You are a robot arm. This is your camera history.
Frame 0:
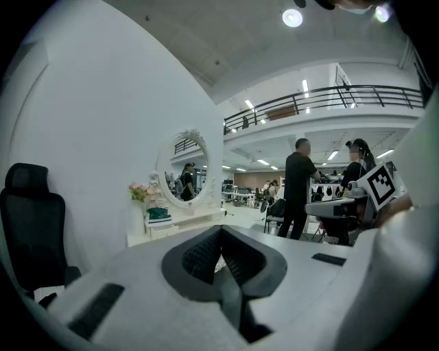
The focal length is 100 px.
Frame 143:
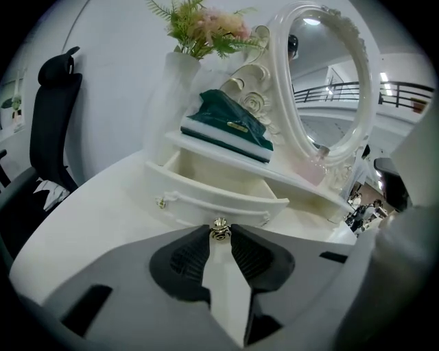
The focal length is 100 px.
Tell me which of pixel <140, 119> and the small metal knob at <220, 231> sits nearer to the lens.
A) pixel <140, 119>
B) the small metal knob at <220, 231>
B) the small metal knob at <220, 231>
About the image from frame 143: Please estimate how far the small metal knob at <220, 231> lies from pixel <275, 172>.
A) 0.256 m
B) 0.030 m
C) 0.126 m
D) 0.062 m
C) 0.126 m
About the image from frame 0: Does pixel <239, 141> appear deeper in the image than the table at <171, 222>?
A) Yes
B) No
A) Yes
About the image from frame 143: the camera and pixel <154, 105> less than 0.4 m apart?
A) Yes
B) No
A) Yes
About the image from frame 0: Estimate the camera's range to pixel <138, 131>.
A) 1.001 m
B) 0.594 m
B) 0.594 m
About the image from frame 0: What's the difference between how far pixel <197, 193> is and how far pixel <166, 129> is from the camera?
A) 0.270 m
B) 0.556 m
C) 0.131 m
A) 0.270 m
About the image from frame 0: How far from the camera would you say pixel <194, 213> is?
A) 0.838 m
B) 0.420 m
A) 0.838 m
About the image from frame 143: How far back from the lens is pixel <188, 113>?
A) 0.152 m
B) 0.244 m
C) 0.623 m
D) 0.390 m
A) 0.152 m
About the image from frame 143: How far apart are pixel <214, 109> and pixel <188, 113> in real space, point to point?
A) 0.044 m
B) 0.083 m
A) 0.044 m
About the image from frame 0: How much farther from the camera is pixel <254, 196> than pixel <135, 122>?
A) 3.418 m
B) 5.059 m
B) 5.059 m
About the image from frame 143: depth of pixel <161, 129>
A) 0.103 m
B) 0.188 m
B) 0.188 m
